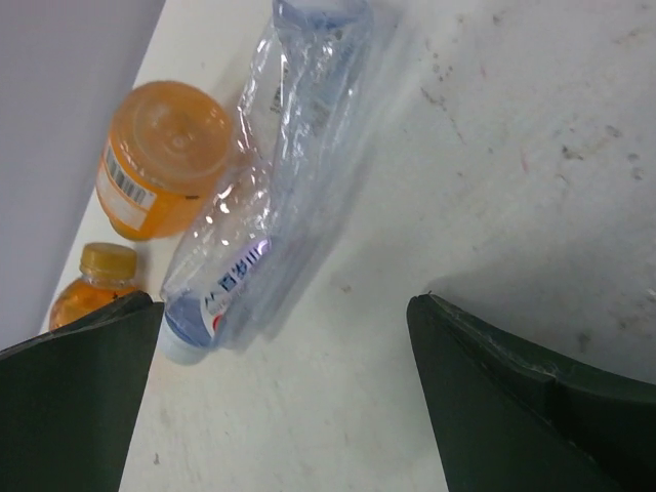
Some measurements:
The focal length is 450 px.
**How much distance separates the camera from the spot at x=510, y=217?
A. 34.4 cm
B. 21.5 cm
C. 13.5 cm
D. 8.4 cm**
C. 13.5 cm

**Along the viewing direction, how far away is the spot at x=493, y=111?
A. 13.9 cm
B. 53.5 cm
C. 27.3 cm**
A. 13.9 cm

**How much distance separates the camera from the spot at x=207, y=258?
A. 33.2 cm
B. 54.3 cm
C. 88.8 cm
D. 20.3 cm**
D. 20.3 cm

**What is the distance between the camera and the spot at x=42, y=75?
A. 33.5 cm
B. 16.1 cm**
A. 33.5 cm

